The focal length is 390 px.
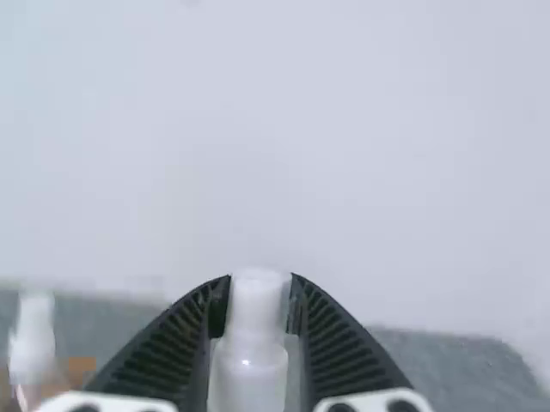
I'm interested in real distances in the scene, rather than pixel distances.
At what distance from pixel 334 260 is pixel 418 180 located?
0.473 feet

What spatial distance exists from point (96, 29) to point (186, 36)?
0.08m

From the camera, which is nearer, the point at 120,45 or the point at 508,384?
the point at 120,45

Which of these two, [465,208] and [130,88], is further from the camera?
[465,208]

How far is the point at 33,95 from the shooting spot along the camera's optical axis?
0.37 m

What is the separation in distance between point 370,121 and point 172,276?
11.87 inches

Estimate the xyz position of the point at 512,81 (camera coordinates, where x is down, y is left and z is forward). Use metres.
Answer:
(-0.128, -0.234, 0.396)

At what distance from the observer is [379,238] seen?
0.49 m

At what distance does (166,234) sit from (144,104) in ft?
0.51

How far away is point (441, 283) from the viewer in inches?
21.19

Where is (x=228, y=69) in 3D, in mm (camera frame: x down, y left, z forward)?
(-131, 52, 372)

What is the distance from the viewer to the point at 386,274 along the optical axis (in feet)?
1.70

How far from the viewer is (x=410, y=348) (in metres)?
0.47

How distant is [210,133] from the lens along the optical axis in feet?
1.32

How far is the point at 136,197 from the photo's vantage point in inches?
16.99

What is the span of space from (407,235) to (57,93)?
0.42m

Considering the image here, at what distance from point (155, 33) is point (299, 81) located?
139mm

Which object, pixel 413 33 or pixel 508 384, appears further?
pixel 508 384

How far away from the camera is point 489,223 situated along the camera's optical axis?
49.2 centimetres

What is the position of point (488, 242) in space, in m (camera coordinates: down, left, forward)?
(0.046, -0.266, 0.504)

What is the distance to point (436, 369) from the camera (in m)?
0.45
